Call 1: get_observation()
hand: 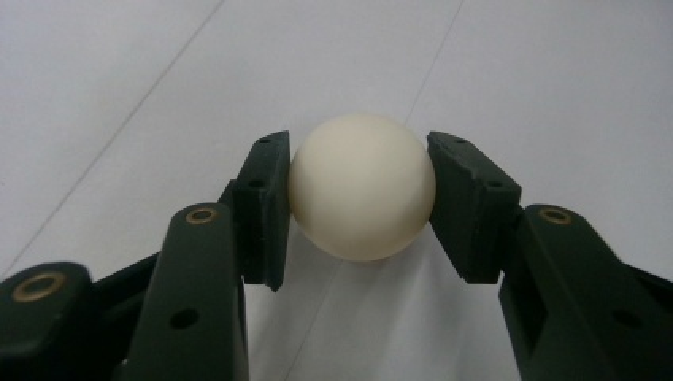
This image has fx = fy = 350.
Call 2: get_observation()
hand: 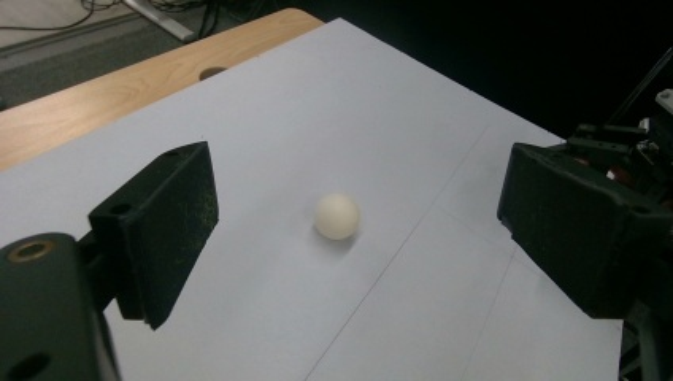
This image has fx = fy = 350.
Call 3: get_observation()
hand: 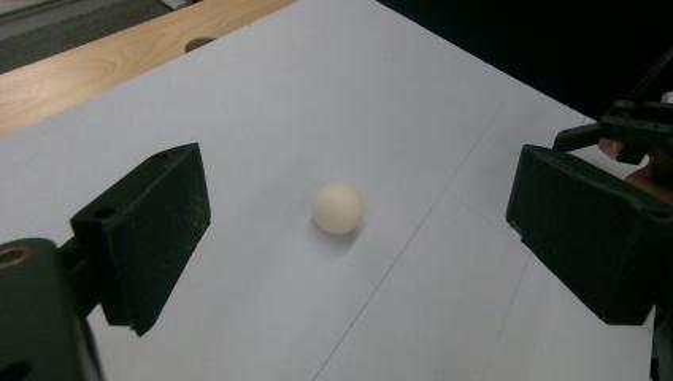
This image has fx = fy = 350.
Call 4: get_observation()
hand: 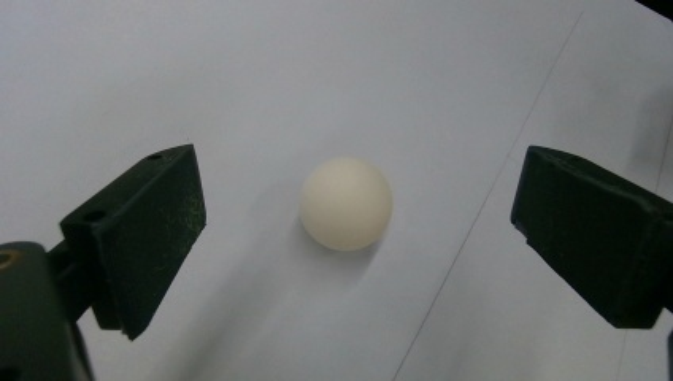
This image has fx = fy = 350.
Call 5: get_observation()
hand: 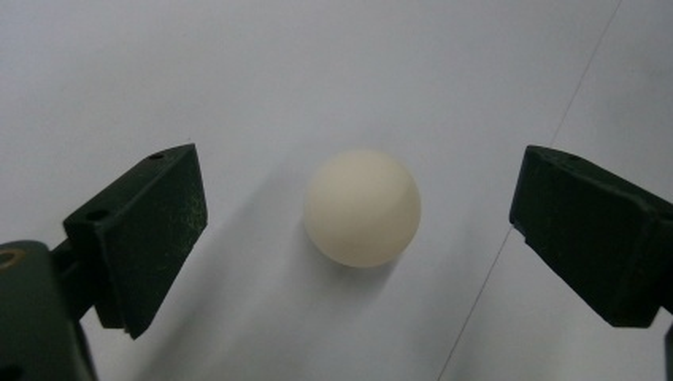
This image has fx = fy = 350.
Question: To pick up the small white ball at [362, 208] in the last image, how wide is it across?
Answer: 37 mm

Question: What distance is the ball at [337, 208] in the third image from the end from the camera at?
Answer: 251 mm

